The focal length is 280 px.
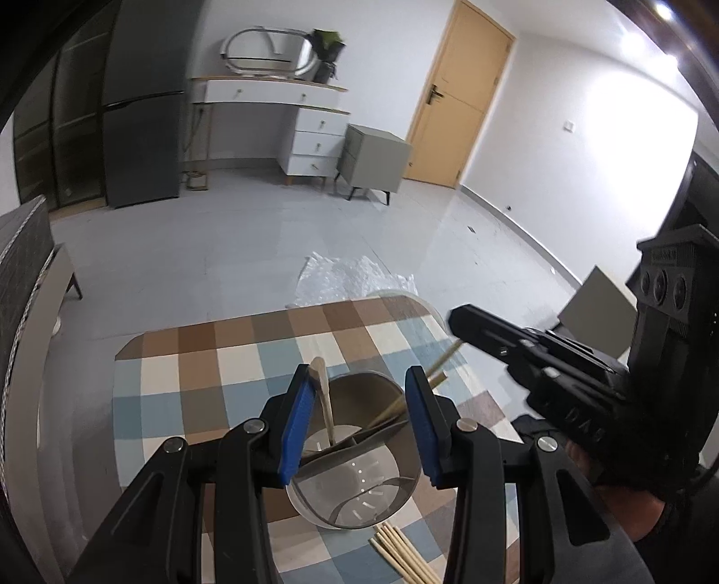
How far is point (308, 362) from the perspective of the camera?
0.40m

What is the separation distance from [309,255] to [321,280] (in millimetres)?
167

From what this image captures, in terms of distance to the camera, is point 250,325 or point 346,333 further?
point 346,333

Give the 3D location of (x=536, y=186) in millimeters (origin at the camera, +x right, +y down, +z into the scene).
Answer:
(1718, -1166, 2094)

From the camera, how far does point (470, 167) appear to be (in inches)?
107.08

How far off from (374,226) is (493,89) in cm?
235.2

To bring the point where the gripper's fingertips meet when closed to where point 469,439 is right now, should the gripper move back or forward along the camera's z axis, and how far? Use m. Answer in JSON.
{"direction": "back", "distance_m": 0.060}

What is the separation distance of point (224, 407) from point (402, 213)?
1749 millimetres

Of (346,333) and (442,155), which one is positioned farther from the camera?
(442,155)

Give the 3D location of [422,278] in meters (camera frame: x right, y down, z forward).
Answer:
(0.299, -0.132, 1.281)

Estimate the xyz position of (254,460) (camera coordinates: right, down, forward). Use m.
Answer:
(-0.030, 0.044, 0.067)

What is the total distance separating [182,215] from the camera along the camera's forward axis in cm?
116.8

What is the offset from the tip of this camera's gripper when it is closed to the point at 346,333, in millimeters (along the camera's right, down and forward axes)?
(-21, 9, 327)

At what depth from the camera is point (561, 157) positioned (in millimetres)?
1761

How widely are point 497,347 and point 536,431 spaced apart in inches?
33.81

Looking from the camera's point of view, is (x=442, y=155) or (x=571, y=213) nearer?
(x=571, y=213)

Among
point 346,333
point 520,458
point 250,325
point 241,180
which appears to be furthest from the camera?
point 241,180

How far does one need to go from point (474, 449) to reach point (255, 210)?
5.005ft

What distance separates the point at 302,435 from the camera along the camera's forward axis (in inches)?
3.47

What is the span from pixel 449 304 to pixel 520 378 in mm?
1130

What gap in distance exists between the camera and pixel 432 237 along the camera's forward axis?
5.416ft

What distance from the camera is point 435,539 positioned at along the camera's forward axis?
0.24 metres

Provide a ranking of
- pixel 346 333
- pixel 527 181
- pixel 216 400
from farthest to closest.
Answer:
pixel 527 181, pixel 346 333, pixel 216 400

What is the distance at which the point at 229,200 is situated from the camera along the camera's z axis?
1379 millimetres

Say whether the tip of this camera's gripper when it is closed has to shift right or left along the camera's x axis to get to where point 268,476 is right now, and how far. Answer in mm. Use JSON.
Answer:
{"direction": "left", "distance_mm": 25}

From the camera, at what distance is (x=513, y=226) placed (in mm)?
2408

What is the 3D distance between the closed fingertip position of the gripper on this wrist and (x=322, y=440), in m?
0.10
